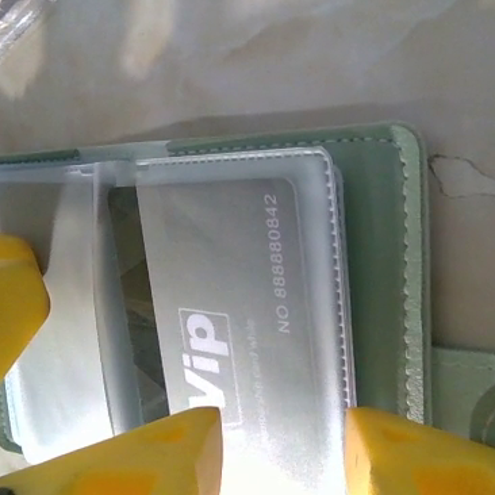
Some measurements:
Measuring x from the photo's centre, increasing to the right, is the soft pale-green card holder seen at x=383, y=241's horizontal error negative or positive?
positive
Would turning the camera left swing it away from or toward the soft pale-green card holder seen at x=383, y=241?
away from
